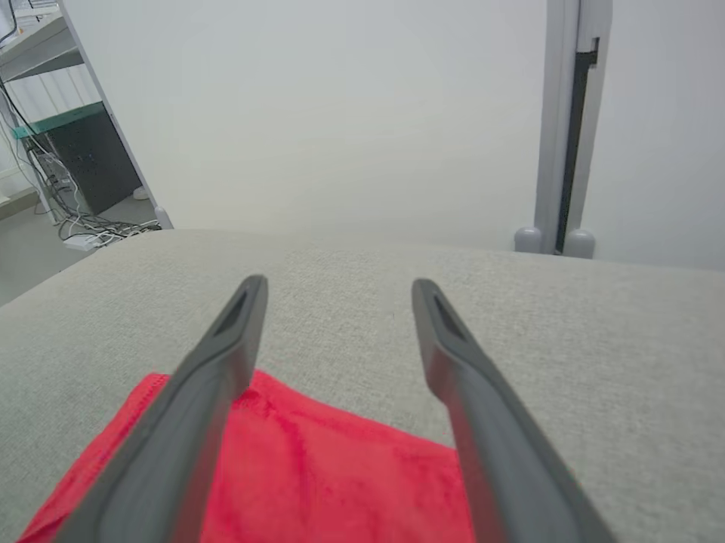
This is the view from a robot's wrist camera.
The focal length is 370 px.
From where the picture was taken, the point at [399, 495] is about 161 mm away.
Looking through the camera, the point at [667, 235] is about 529 mm away.
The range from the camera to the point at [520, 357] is 233 mm.
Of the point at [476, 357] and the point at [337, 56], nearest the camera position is the point at [476, 357].
